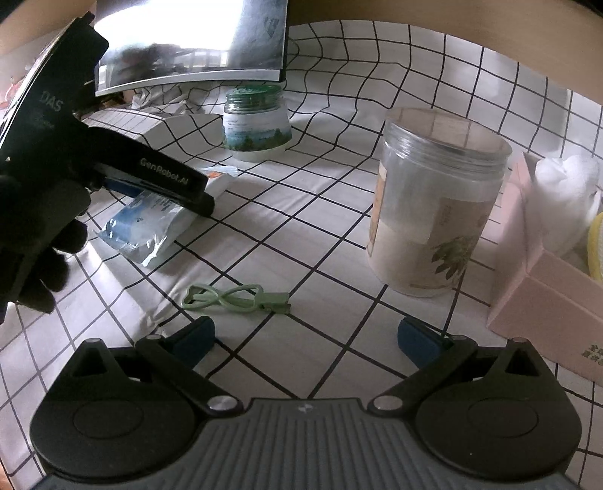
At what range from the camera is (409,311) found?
0.157 meters

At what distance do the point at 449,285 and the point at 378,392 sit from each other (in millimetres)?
83

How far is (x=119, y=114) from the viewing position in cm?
44.9

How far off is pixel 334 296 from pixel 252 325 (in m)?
0.051

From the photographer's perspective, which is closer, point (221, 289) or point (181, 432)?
point (181, 432)

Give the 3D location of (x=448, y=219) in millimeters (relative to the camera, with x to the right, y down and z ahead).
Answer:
(75, -19, 129)

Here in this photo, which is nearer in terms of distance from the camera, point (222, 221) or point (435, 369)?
point (435, 369)

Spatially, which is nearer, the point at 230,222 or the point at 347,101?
the point at 230,222

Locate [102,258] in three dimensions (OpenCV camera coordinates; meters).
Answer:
(-0.167, -0.001, 0.200)

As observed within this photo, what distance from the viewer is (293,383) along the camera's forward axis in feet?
0.427

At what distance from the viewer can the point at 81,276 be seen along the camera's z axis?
18.6 cm

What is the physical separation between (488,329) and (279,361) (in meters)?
0.126

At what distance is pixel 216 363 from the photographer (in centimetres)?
13.9

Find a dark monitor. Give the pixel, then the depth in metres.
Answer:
[189,42], 0.358 metres

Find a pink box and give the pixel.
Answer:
(547,294)

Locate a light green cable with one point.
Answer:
(234, 298)

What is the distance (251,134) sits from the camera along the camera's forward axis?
0.302 metres

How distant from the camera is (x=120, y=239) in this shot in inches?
7.63

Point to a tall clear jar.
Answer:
[433,204]

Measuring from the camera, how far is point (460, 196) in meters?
0.119

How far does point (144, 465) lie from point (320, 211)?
215 mm
